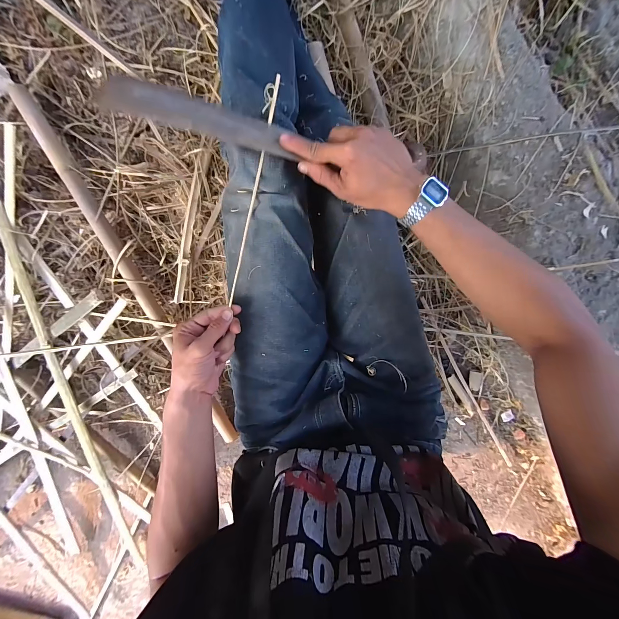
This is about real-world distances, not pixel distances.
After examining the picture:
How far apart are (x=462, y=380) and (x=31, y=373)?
116.5 cm

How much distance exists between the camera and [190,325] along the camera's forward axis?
1.271ft

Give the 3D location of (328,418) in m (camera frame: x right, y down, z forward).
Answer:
(0.027, 0.155, 0.403)

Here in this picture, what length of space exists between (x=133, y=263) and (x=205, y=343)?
0.463 metres

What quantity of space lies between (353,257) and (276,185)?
6.18 inches

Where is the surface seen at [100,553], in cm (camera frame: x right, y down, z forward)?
(-65.0, 75.7, 87.6)

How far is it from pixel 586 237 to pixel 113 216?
107.4 centimetres

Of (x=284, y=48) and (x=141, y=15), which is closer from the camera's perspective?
(x=284, y=48)

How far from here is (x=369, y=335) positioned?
1.468ft

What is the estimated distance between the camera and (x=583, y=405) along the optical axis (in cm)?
26.6

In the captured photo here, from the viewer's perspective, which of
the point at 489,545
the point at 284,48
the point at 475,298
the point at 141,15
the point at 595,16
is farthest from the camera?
the point at 595,16

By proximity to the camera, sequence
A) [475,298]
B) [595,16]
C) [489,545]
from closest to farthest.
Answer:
[489,545] → [475,298] → [595,16]

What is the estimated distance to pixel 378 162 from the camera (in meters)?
0.330

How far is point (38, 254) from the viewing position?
0.645 meters

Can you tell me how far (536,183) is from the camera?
0.610 m

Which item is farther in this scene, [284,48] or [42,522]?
[42,522]

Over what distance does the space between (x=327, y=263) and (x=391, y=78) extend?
1.522ft

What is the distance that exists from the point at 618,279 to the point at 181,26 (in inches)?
42.90

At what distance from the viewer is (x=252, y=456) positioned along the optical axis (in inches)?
17.77

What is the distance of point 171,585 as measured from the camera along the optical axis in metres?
0.268

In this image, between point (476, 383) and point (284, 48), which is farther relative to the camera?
point (476, 383)

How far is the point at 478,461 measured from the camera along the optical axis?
87.3 cm

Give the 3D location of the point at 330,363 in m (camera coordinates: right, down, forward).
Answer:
(0.034, 0.087, 0.452)
